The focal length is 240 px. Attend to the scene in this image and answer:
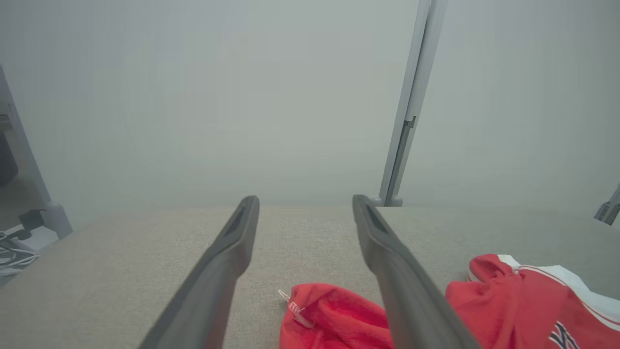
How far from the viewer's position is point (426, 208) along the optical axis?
0.47 meters

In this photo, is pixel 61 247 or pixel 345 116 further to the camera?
pixel 345 116

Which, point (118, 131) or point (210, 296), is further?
point (118, 131)

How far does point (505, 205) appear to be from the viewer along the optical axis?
0.84 meters

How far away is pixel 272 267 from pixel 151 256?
0.16 m

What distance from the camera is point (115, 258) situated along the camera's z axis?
0.30 m

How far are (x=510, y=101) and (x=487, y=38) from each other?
0.20 metres

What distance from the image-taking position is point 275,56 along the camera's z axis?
56.9 cm

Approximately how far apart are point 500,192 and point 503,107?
0.31 m

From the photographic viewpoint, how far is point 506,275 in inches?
8.88

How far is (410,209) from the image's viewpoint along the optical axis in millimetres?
459

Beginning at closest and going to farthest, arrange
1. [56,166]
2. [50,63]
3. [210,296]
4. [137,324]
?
1. [210,296]
2. [137,324]
3. [50,63]
4. [56,166]

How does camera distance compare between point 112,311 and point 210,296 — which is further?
point 112,311

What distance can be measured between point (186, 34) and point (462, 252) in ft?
2.21

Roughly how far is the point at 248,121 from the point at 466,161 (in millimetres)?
685

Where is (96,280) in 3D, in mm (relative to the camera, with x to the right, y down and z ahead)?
(-243, 126, 261)

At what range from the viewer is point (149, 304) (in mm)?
235

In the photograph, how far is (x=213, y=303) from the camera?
62mm

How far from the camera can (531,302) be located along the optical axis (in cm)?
17.9

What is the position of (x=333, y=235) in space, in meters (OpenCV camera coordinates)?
(0.035, 0.098, 0.357)

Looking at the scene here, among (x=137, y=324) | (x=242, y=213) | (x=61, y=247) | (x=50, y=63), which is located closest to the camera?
(x=242, y=213)

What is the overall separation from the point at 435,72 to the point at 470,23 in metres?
0.14

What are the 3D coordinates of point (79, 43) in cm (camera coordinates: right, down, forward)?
(-49.9, -27.5, 48.5)
